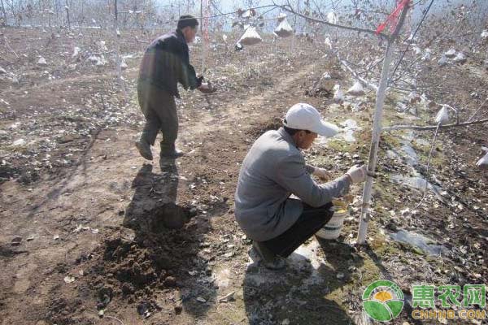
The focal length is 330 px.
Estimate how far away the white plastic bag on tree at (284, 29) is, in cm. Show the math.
Endpoints: (280, 21), (289, 36)
Real span ≈ 24.0 cm
Apparent span = sqrt((289 - 280)^2 + (36 - 21)^2) = 17 px
Distance from the camera = focal length * real span / apparent span = 330 * 24.0 / 17 = 465.9 cm
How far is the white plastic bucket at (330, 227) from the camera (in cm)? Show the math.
Endpoints: (345, 210), (321, 238)
Real span ≈ 36.0 cm
Apparent span = sqrt((345 - 321)^2 + (238 - 210)^2) = 37 px
Distance from the camera = focal length * real span / apparent span = 330 * 36.0 / 37 = 321.1 cm
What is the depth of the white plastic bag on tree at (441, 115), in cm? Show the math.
Endpoints: (443, 105), (443, 124)
Real span ≈ 16.3 cm
Apparent span = 124 - 105 = 19 px
Distance from the camera = focal length * real span / apparent span = 330 * 16.3 / 19 = 283.1 cm
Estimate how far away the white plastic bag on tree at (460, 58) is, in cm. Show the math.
Endpoints: (452, 58), (466, 58)
Real span ≈ 25.4 cm
Apparent span = 466 - 452 = 14 px
Distance from the camera = focal length * real span / apparent span = 330 * 25.4 / 14 = 598.7 cm
